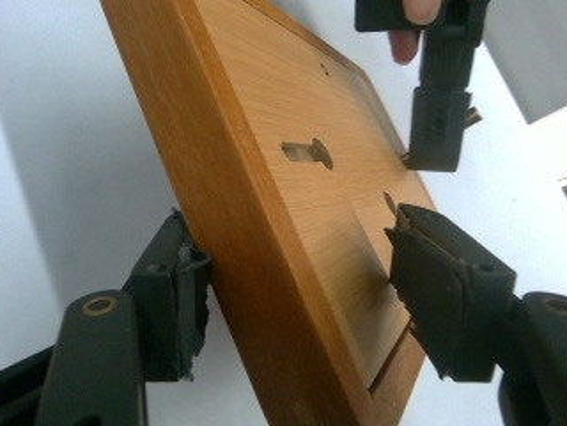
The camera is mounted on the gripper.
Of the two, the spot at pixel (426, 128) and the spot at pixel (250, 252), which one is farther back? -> the spot at pixel (426, 128)
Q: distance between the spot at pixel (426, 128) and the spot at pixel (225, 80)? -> about 13.8 centimeters
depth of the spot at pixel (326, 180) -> about 10.7 centimeters
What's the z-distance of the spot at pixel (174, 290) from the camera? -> about 6.6 centimeters
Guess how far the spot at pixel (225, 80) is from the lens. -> about 7.9 centimeters
